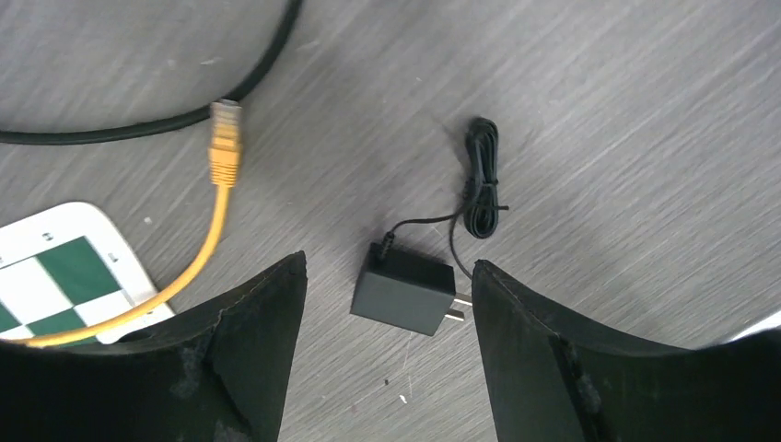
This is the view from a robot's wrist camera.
Query: Quick check: the plug located at (405, 295) wider than 3 centimetres? (yes/no)
Result: yes
Query: What's the range from the camera to the plug located at (405, 295)? In centimeters, please. Just the number.
Result: 20.6
